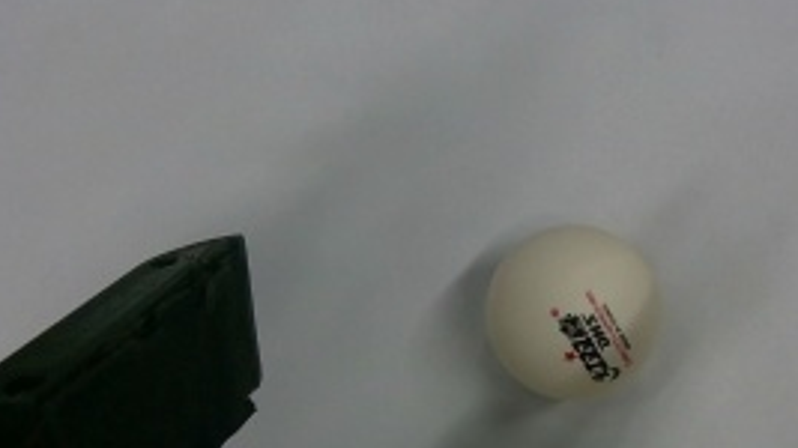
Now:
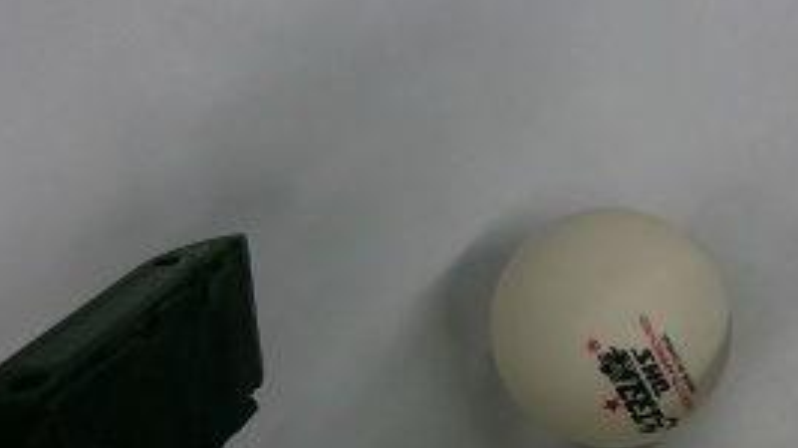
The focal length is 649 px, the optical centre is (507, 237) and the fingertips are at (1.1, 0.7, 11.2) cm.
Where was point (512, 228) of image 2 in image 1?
[503, 246]
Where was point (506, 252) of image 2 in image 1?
[496, 261]
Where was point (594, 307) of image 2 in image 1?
[554, 287]
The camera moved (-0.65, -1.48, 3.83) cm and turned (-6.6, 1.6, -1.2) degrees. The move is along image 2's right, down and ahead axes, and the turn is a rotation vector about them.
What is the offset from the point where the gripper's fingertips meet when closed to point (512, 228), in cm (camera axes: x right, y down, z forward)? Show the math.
In image 1: (503, 246)
Lens distortion: small
Without the rotation = (503, 246) rotated by (6.6, -1.6, 1.2) degrees = (485, 171)
Shift in y = 171 - 228 = -57 px
Pixels from centre = 171 - 237 = -66 px
Depth = (focal length × move down - pixels from centre × move ahead) / shift = (649 × (-1.48) - (-66) × 3.83) / (-57) = (-960.52 - (-252.78)) / (-57) = -707.74 / (-57) = 12.4 cm
Right of the camera = (x - centre x) × depth / focal length = (512 - 507) × 12.4 / 649 = 0.1 cm
Down from the camera = (y - centre y) × depth / focal length = (228 - 237) × 12.4 / 649 = -0.2 cm
From the fingertips = (right, down, depth) - fingertips = (0.1, -0.2, 12.4) - (1.1, 0.7, 11.2) = (-1.0, -0.9, 1.2) cm
Is that point where the fingertips would close? maybe
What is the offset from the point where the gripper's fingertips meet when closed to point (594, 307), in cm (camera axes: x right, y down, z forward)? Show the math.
In image 1: (554, 287)
Lens distortion: small
Without the rotation = (554, 287) rotated by (6.6, -1.6, 1.2) degrees = (535, 213)
Shift in y = 213 - 307 = -94 px
Pixels from centre = 213 - 237 = -24 px
Depth = (focal length × move down - pixels from centre × move ahead) / shift = (649 × (-1.48) - (-24) × 3.83) / (-94) = (-960.52 - (-91.92)) / (-94) = -868.6 / (-94) = 9.2 cm
Right of the camera = (x - centre x) × depth / focal length = (594 - 507) × 9.2 / 649 = 1.2 cm
Down from the camera = (y - centre y) × depth / focal length = (307 - 237) × 9.2 / 649 = 1.0 cm
From the fingertips = (right, down, depth) - fingertips = (1.2, 1.0, 9.2) - (1.1, 0.7, 11.2) = (0.1, 0.3, -2.0) cm
Is that point where the fingertips would close? yes
